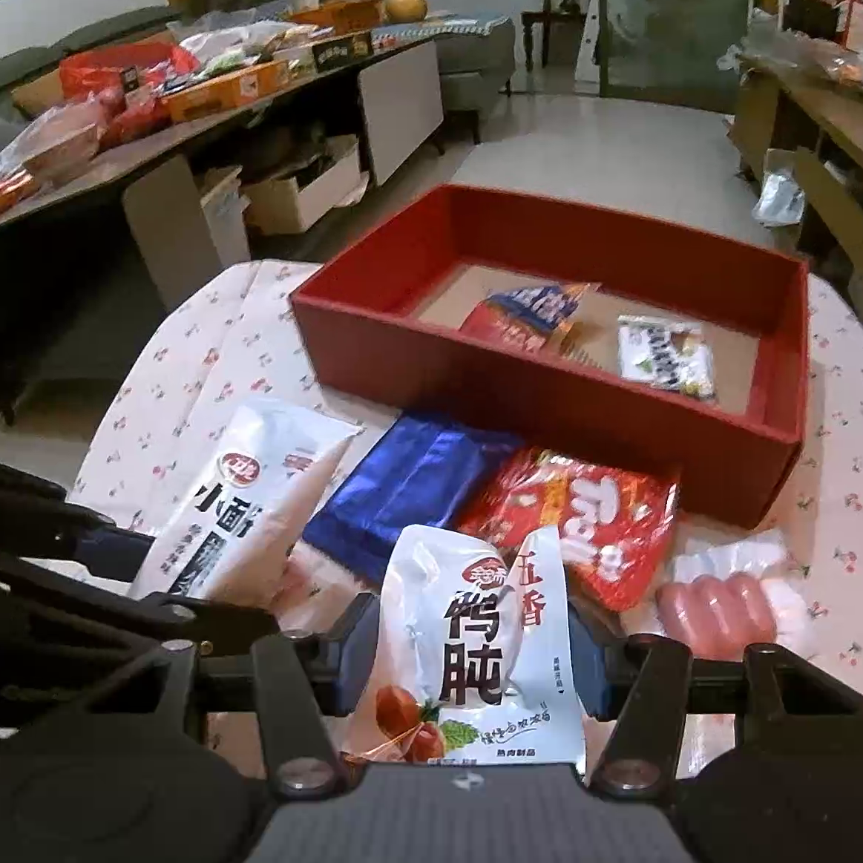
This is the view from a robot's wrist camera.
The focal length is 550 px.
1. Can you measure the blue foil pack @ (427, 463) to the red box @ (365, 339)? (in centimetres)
8.0 cm.
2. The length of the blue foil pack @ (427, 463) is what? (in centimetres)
9.7 cm.
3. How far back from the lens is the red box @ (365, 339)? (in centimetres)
29.6 cm.
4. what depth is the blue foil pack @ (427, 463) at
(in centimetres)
28.1 cm.
